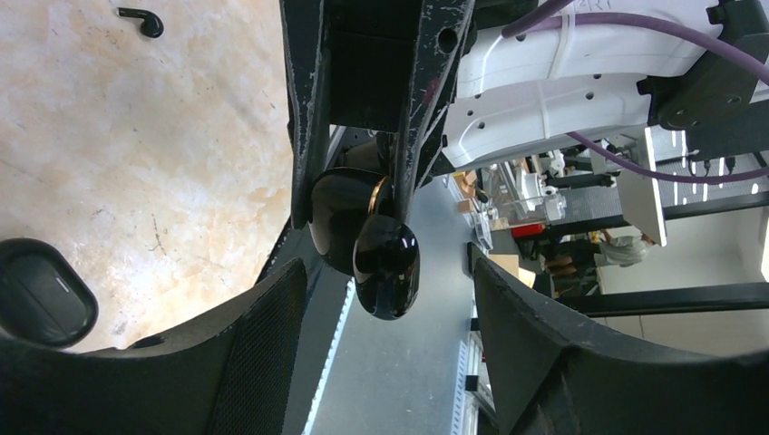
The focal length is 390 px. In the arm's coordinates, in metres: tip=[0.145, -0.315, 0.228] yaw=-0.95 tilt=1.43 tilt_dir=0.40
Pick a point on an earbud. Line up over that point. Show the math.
Earbud: pixel (150, 27)
Where the gripper would land: (109, 320)
Error right in the image ≈ -0.041 m, after correcting for the viewing angle (in raw pixels, the point is right of the landing spot)
Error up in the image ≈ 0.220 m
Image right, in the arm's axes = (cos(yaw), sin(yaw)) = (cos(-0.95), sin(-0.95)) = (0.582, -0.813)
Image up, in the arm's axes = (-sin(yaw), cos(yaw)) = (0.813, 0.582)
Move = error right × image right + error up × image up = -0.041 × (0.582, -0.813) + 0.220 × (0.813, 0.582) = (0.155, 0.161) m
Goal = tip + move = (0.145, -0.315) + (0.155, 0.161) = (0.300, -0.154) m
Distance to move = √(0.155² + 0.161²) = 0.223 m
Lined up before the move (within 0.02 m)? 0.223 ≥ 0.02, so no
